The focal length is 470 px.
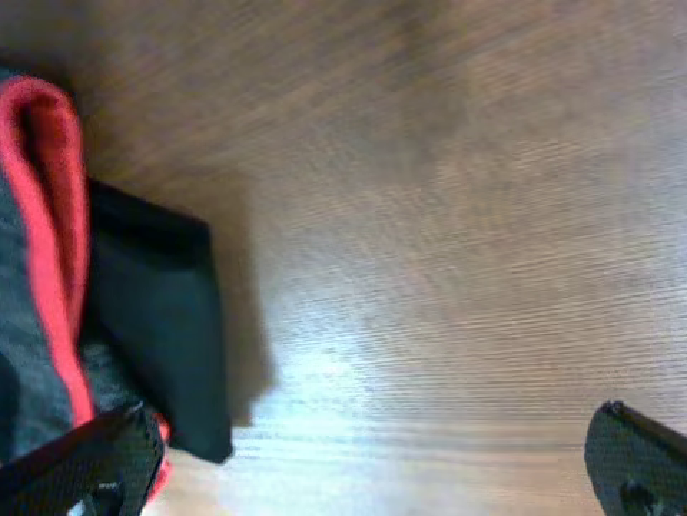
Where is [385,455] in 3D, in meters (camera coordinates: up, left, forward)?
(-0.100, -0.022, 0.234)

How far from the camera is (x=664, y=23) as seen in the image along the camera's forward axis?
104 millimetres

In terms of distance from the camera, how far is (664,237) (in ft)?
0.420

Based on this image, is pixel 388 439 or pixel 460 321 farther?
pixel 388 439

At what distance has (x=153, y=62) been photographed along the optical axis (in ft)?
0.545

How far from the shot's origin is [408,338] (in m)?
0.187

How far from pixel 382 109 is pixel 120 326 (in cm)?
15.2

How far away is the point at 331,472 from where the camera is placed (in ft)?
0.863

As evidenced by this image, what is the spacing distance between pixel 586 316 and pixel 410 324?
64 mm

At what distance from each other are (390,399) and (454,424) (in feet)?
0.100

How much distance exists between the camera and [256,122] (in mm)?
162

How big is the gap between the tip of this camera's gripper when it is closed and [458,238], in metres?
0.080

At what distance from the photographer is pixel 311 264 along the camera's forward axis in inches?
7.34

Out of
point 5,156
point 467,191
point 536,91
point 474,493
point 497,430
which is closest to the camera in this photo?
point 536,91

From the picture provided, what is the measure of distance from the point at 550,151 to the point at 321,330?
11.9 centimetres

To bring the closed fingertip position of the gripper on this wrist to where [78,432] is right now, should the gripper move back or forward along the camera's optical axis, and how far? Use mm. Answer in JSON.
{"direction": "back", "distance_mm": 17}

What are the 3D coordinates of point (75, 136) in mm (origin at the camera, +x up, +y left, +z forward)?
(45, 101, 179)

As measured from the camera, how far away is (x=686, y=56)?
0.346 ft

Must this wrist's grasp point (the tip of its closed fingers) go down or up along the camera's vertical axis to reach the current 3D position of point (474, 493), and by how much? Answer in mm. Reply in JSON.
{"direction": "down", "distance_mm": 81}

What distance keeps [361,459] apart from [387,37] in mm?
204

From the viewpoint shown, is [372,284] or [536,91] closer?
[536,91]

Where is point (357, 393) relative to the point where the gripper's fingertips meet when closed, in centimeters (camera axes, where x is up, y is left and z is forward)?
(-2.9, -0.1, 12.3)

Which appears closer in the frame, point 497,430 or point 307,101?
point 307,101

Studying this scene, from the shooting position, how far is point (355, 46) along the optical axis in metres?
0.136

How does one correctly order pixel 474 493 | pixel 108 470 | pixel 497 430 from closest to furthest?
pixel 108 470
pixel 497 430
pixel 474 493

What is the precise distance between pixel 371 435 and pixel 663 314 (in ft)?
0.471

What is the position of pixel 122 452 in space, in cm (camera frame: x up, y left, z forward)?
(-3.5, 4.0, 8.6)
